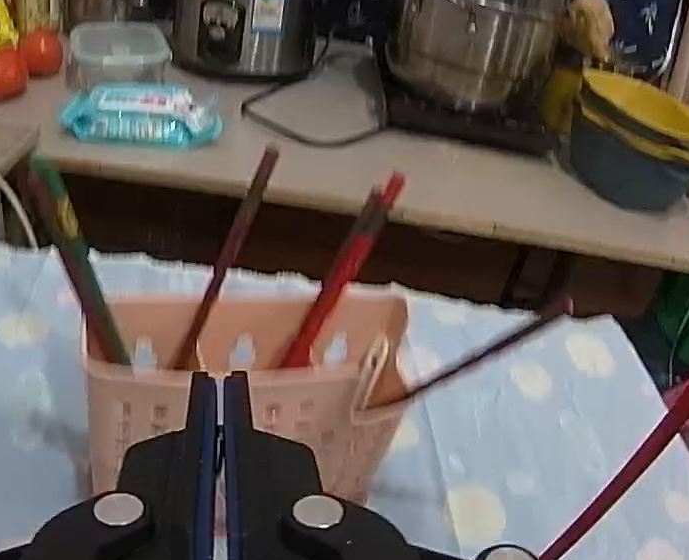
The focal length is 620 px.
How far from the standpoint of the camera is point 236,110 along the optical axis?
2.790 ft

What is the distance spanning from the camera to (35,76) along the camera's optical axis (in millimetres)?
833

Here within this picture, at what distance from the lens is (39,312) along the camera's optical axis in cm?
47.1

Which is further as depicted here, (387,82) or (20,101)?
(387,82)

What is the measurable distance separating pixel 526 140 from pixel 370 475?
65.6 centimetres

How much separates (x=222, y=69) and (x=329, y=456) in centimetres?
71.9

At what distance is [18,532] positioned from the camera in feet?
1.05

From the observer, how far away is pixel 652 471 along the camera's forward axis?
1.599 ft

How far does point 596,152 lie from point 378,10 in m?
0.57

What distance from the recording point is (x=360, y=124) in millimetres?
891

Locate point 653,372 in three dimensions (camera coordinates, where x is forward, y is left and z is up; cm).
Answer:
(104.8, -58.8, -17.9)

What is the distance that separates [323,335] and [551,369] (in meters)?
0.29

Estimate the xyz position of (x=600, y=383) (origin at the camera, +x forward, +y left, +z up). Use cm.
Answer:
(57.0, -25.7, -10.4)

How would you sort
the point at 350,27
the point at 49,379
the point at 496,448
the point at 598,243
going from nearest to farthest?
the point at 49,379 < the point at 496,448 < the point at 598,243 < the point at 350,27

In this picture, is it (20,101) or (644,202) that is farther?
(644,202)

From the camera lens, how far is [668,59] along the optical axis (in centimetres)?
106.2

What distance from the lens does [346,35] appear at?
1.21m
